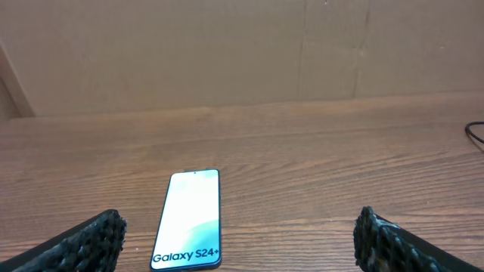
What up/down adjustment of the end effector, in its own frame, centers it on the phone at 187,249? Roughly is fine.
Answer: down by 16 centimeters
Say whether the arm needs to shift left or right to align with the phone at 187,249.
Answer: left
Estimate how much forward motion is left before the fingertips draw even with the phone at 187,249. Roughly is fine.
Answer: 11 centimeters
